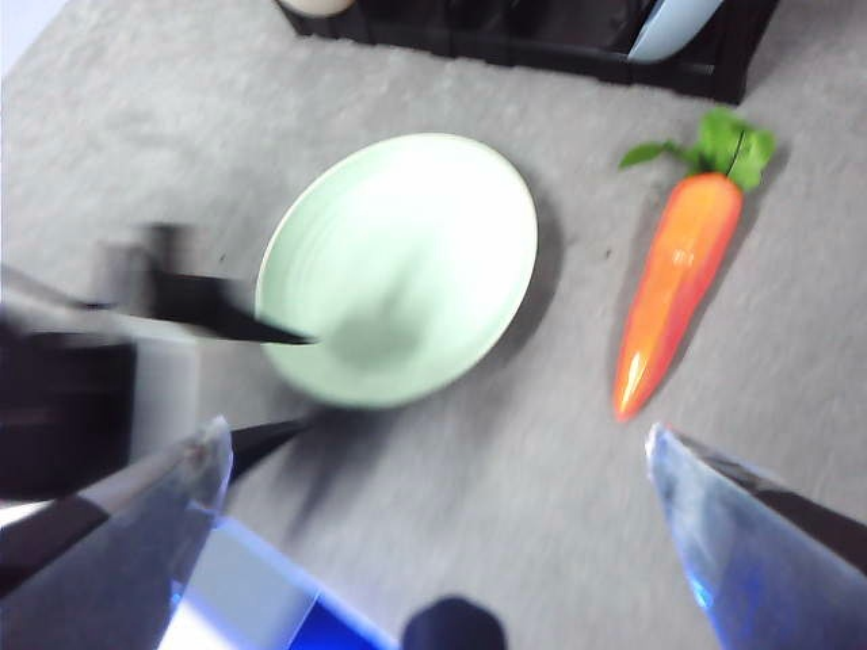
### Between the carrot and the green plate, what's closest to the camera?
carrot

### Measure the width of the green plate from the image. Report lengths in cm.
20.2

